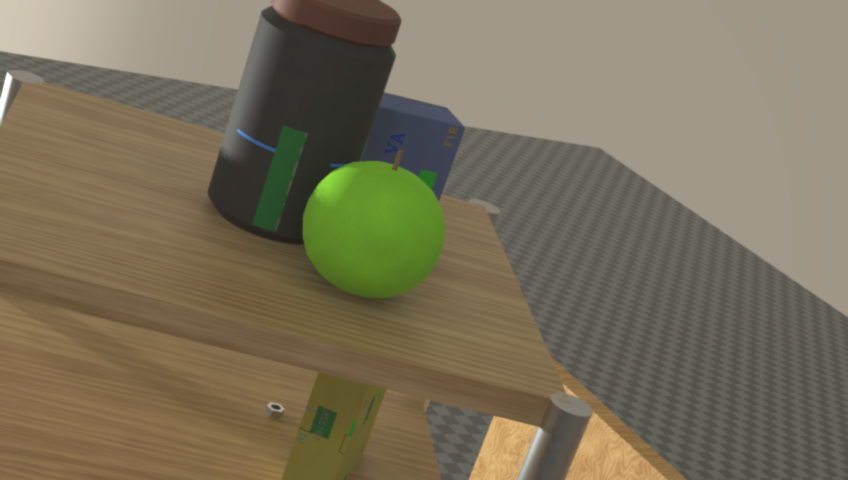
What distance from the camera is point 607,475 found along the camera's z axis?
1.12 metres

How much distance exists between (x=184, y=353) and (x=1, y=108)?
0.18 meters

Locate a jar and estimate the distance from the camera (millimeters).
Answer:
(301, 109), 716 millimeters

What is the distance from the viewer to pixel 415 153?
2.730ft

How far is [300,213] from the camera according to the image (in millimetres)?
737

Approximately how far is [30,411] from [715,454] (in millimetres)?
3506

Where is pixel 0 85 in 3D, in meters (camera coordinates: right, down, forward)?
(-1.455, -0.531, 4.977)

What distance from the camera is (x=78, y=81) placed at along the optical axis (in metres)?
5.31

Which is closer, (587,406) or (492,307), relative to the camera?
(587,406)

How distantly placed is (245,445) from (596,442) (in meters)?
0.40

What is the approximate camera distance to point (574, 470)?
45.40 inches

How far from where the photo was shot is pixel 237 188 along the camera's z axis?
2.416 feet

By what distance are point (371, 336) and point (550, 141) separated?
6.23m

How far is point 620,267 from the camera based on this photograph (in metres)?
5.40

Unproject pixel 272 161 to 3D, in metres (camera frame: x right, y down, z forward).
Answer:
(-0.076, -0.039, 0.726)

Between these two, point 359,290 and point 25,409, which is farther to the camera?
point 25,409

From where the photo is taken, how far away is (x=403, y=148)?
0.83 m
